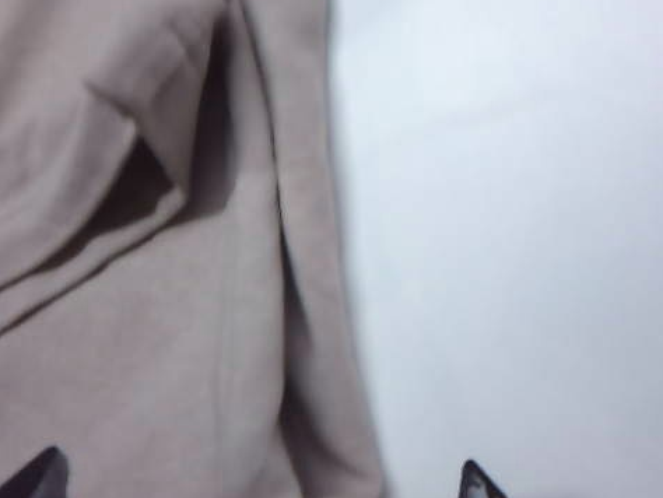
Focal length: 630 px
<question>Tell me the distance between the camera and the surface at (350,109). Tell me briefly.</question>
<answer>Roughly 141 millimetres.</answer>
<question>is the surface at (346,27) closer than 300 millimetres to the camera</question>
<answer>Yes.</answer>
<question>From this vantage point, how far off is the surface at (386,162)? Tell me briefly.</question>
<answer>136 millimetres.</answer>
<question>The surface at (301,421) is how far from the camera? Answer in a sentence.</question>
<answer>I'd estimate 143 millimetres.</answer>
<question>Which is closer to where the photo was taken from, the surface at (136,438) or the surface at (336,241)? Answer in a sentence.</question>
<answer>The closer one is the surface at (336,241).</answer>
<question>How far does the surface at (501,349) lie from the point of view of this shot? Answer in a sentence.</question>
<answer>I'd estimate 123 millimetres.</answer>
